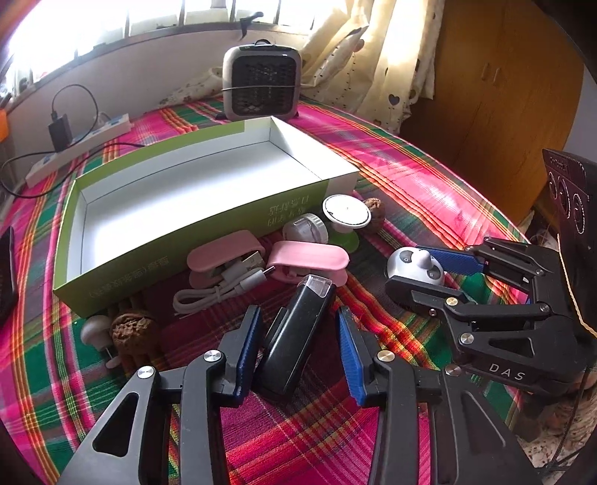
How long is the small white jar at its longest point?
a. 3 centimeters
b. 7 centimeters
c. 4 centimeters
d. 11 centimeters
a. 3 centimeters
Give the depth of the white-topped green stand relative to the camera.
a. 63 centimeters
b. 30 centimeters
c. 131 centimeters
d. 15 centimeters
d. 15 centimeters
Kindly provide the distance between the small white jar at (304, 230) and the empty green-and-white box at (179, 239).
a. 8 centimeters
b. 4 centimeters
c. 2 centimeters
a. 8 centimeters
Looking at this photo, what's the depth of the empty green-and-white box?
a. 6 centimeters
b. 24 centimeters
c. 48 centimeters
d. 12 centimeters
d. 12 centimeters
